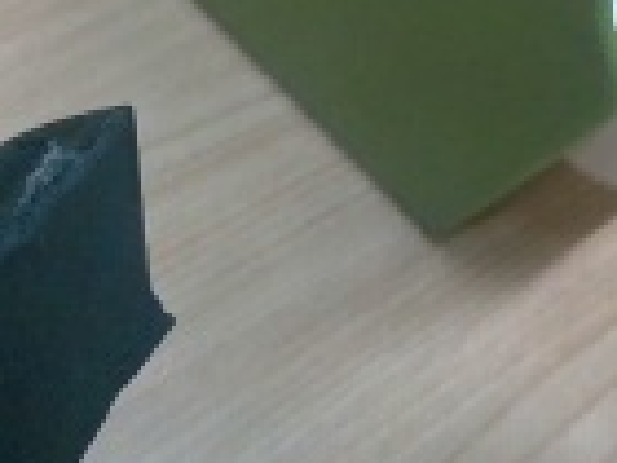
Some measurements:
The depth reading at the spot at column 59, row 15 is 8.9 inches.
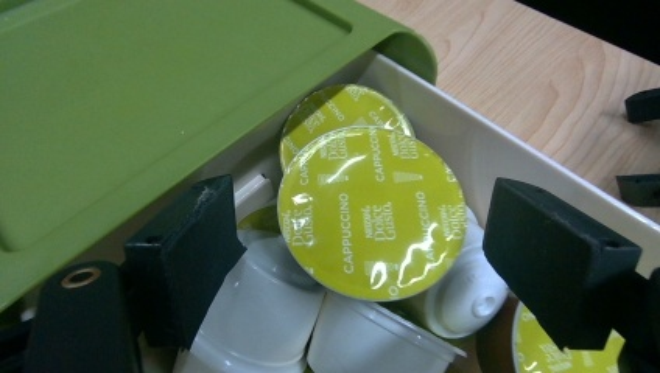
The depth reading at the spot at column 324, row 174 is 3.9 inches.
